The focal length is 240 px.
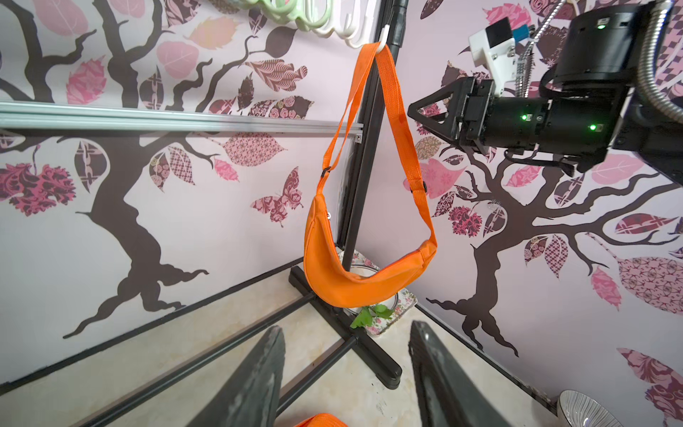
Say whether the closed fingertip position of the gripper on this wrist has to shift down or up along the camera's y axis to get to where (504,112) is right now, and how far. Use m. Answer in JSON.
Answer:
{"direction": "up", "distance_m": 0.149}

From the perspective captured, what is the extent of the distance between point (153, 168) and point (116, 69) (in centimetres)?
16.3

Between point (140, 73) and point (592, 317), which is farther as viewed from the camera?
point (592, 317)

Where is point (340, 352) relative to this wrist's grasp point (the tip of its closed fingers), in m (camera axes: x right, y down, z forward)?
(-0.007, 0.256, 0.433)

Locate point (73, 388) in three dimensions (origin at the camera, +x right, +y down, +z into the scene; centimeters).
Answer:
(-45.8, 29.1, 40.5)

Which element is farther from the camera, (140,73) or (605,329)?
(605,329)

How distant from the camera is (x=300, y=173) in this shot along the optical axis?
745 mm

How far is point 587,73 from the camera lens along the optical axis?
225 millimetres

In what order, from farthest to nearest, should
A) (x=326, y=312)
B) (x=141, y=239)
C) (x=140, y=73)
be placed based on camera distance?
(x=326, y=312), (x=141, y=239), (x=140, y=73)

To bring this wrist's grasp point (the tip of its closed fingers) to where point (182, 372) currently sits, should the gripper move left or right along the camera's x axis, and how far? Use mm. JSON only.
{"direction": "left", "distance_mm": 298}

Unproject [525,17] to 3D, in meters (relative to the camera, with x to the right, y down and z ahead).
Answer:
(0.392, -0.379, 0.514)

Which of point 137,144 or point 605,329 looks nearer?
point 137,144

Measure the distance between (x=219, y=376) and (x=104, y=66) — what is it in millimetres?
536

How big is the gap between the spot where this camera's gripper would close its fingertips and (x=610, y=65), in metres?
0.319

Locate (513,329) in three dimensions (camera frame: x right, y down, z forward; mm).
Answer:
(447, 307, 629)

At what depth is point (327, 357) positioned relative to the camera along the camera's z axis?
1.760 feet

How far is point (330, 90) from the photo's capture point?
691 mm

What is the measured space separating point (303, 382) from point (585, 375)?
24.99 inches

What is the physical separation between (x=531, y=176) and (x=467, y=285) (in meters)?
0.322

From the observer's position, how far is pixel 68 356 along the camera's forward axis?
459mm

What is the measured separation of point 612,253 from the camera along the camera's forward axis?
48.3 cm

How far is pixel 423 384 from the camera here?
83 mm

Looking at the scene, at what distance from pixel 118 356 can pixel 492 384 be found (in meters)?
0.796

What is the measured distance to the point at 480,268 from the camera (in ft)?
2.164

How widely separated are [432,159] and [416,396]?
1.802ft

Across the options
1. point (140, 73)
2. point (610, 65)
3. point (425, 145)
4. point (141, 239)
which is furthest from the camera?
point (425, 145)

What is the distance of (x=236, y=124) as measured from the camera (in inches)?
20.55
